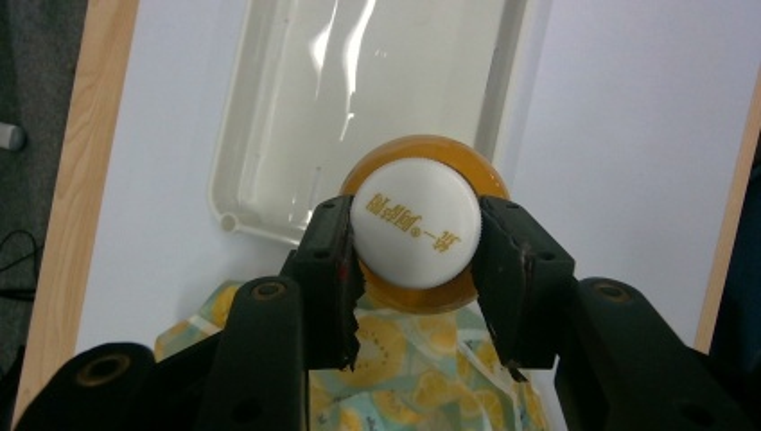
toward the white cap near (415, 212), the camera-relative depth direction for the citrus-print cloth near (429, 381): closer
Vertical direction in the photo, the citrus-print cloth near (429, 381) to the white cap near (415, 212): up.
